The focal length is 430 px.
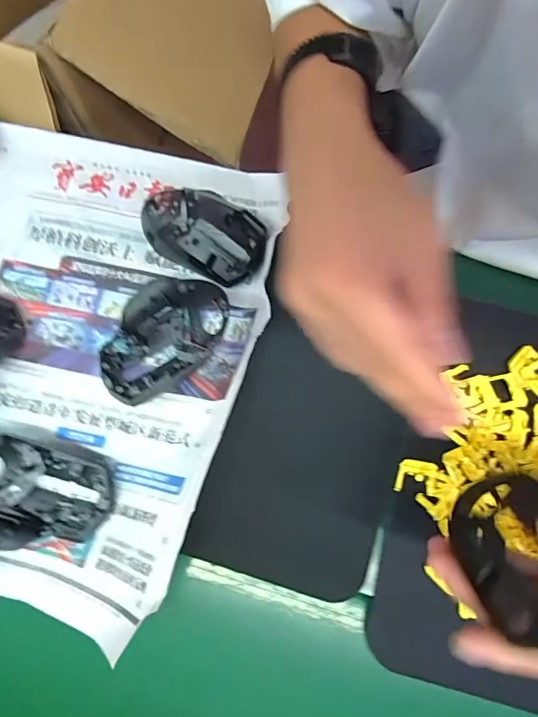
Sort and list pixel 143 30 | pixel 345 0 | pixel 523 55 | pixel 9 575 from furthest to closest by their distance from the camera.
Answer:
pixel 143 30, pixel 9 575, pixel 345 0, pixel 523 55

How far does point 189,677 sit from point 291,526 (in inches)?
6.82

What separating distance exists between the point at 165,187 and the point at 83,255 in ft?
0.316

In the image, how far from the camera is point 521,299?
1.228 ft

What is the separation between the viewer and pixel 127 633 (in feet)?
0.864

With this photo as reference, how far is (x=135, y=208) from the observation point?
0.388 metres

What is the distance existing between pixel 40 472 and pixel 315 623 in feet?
0.945

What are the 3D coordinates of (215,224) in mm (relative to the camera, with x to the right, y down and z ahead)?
(-45, -111, 356)

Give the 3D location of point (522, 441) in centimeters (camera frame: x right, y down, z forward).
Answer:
(19.4, 6.3, 32.7)

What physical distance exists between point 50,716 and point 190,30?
704 mm

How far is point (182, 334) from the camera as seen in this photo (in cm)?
35.8

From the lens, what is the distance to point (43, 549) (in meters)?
0.331

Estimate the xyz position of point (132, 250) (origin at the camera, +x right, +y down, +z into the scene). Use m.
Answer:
(-0.121, -0.096, 0.381)

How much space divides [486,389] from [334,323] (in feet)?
0.721

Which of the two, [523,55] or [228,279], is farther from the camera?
[228,279]

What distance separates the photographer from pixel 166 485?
0.323m

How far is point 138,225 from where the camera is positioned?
0.385 metres

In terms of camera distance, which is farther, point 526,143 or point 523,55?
point 526,143

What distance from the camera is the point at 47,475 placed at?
33.5 centimetres

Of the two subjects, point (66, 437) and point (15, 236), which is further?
point (15, 236)

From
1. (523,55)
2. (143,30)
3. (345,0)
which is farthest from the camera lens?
(143,30)

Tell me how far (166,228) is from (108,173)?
0.099 metres

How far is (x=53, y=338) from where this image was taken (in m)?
0.362
